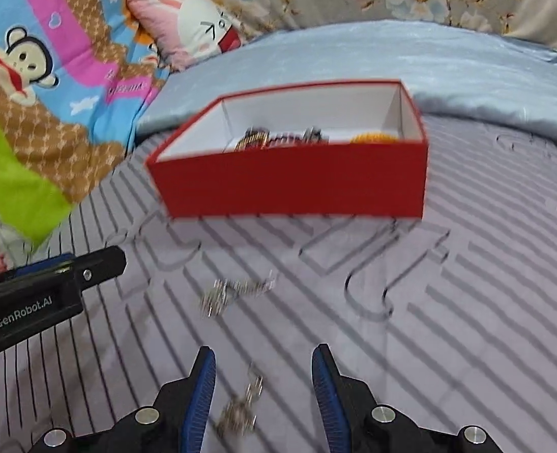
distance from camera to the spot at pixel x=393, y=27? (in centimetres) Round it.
roughly 86 cm
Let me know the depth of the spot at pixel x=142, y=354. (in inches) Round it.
roughly 7 in
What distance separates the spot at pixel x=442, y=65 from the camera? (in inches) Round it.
roughly 19 in
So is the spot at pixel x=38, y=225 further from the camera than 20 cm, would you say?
yes
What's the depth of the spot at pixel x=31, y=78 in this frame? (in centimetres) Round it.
roughly 42 cm
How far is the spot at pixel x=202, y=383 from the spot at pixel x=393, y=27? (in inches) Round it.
roughly 45 in
